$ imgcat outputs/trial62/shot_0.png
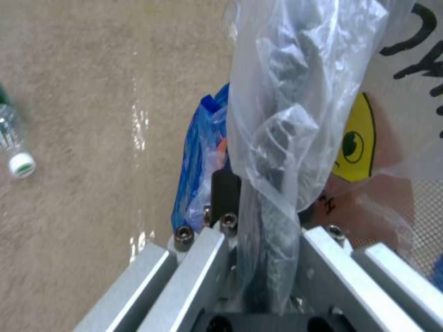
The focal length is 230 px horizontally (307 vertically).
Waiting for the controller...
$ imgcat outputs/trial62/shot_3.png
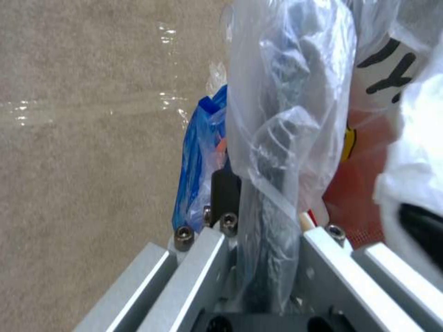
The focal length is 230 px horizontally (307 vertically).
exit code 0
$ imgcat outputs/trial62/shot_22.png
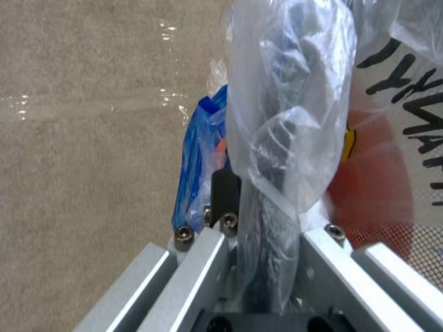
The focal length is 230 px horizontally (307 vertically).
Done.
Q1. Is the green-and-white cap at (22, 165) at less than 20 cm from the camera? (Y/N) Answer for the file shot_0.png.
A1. N.

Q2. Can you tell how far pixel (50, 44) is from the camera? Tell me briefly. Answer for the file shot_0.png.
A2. About 49.4 cm from the camera.

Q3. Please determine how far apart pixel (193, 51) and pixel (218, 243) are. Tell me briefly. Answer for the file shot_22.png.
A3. 60.2 cm or so.

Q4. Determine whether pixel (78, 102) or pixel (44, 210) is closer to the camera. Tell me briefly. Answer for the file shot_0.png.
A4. Pixel (44, 210) is nearer the lens.

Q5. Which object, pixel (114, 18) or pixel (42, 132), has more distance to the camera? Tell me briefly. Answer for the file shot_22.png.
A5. I'd go with pixel (114, 18).

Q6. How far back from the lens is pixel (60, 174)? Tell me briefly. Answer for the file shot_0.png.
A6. It's about 40.8 cm away.

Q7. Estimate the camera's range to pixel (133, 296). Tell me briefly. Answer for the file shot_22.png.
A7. Somewhere near 6.7 cm.

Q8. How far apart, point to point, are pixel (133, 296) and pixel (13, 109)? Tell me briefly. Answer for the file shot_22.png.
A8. Best guess: 51.0 cm.

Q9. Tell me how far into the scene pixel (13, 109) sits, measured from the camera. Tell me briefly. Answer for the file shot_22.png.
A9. Roughly 41.3 cm.

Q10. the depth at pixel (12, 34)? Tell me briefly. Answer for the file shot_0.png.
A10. About 48.5 cm from the camera.

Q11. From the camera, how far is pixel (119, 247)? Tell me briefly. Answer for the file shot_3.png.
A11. Depth: 40.5 cm.

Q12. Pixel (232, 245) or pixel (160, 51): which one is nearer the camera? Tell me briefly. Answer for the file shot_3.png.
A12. Pixel (232, 245) is closer.

